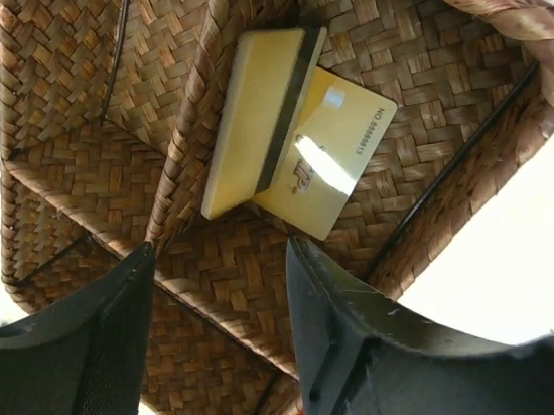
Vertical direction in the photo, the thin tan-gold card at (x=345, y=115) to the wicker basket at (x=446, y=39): up.
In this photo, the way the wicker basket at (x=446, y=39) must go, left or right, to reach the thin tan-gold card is left.
